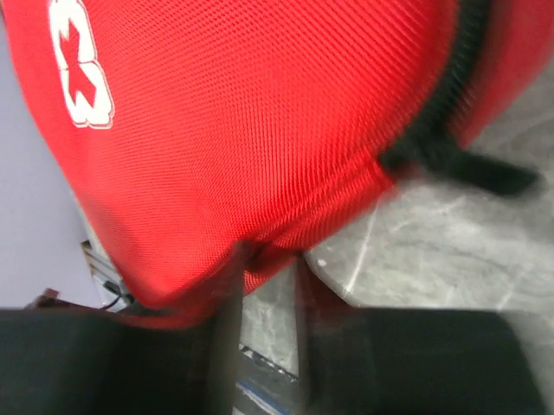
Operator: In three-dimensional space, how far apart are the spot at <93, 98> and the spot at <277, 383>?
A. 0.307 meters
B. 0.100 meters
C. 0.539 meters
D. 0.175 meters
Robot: A
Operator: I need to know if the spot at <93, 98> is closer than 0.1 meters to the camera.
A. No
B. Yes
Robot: A
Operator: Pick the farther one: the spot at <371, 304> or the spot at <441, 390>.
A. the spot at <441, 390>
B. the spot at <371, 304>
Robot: B
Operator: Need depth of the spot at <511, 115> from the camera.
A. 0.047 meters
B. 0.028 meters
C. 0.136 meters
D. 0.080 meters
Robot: C
